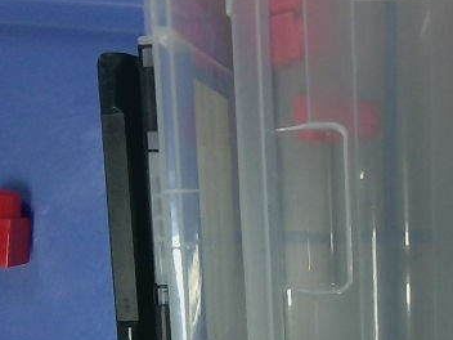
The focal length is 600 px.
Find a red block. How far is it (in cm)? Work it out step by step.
Position in the image: (0, 231)
Opposite edges: (0, 189), (0, 267)
Size in pixels = 267 - 189 = 78 px
True size ≈ 5.9 cm
Depth = focal length × true size / size in pixels = 600 × 5.9 / 78 = 45.4 cm
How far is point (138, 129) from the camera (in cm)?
31.8
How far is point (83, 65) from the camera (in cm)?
45.3
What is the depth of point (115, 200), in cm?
32.2
